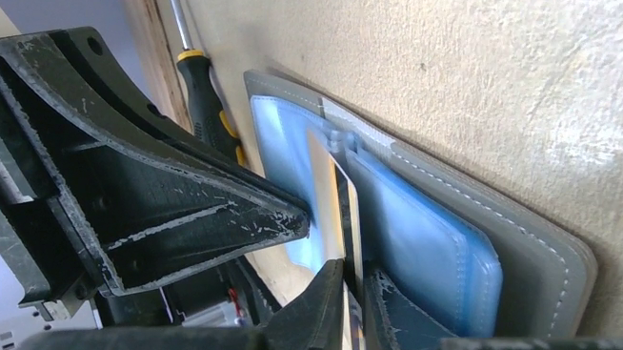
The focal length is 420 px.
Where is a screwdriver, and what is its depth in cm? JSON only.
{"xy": [213, 131], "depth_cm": 26.6}
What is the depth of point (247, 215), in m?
0.174
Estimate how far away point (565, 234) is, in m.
0.077
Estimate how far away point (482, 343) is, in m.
0.033
